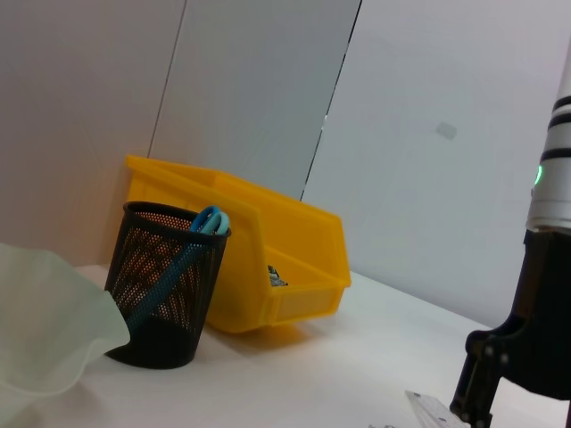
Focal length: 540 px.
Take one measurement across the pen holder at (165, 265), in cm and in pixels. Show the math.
Actual size ≈ 12.9 cm
Opposite edges: (142, 366), (179, 209)
Size in pixels = √((179 - 142)² + (366 - 209)²) = 161 px
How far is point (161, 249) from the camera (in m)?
0.378
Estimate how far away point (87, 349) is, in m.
0.276
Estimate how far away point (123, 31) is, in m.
0.506
